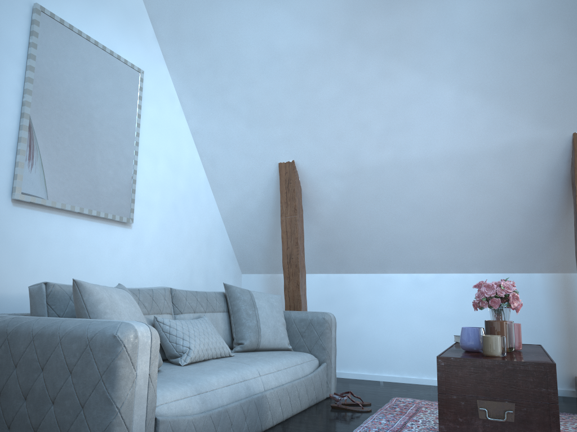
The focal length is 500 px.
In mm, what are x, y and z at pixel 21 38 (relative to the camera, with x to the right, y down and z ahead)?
(-1546, -1030, 2896)

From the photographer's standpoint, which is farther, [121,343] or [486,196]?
[486,196]

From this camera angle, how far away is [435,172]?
3.90 m

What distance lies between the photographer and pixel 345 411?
3.20m

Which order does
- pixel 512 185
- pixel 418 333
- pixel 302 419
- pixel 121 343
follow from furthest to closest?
pixel 418 333 → pixel 512 185 → pixel 302 419 → pixel 121 343

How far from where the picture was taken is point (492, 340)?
205 centimetres

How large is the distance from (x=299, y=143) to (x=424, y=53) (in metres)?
1.21

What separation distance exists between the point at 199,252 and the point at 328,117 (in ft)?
5.45

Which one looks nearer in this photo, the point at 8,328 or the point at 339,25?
the point at 8,328

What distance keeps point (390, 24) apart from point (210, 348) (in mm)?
2444

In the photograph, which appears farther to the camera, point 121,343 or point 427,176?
point 427,176

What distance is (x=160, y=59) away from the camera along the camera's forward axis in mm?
4083

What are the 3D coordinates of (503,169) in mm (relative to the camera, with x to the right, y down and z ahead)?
(1599, -350, 3717)

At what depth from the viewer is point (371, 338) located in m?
4.54

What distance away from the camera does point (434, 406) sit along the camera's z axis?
338 cm

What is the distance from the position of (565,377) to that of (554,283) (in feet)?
2.39

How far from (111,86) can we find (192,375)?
2.16 m

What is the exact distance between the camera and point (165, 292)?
9.89ft

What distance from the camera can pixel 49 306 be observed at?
2.26 meters

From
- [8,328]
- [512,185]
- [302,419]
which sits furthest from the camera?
[512,185]

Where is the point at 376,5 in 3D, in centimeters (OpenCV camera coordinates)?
(60, -143, 340)

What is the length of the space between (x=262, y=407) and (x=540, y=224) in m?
2.59

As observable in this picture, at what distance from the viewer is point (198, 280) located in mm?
4436
